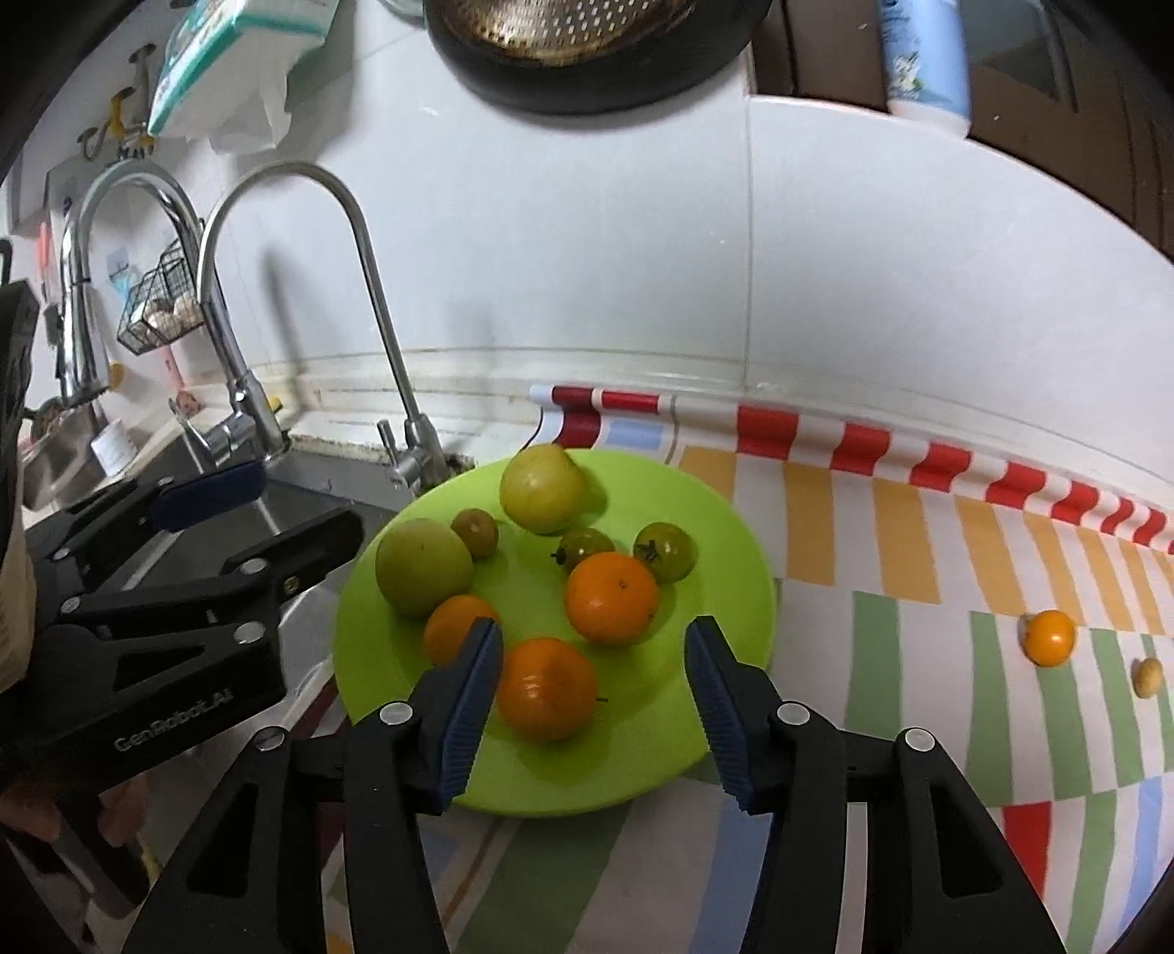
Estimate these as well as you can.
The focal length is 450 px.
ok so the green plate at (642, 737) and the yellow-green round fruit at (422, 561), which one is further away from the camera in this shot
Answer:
The yellow-green round fruit.
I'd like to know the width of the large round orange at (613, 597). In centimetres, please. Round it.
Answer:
~4 centimetres.
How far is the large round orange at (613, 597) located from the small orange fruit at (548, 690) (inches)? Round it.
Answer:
~2 inches.
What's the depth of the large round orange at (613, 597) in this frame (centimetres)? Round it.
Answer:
~18 centimetres.
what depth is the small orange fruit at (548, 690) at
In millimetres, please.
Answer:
~148 millimetres.
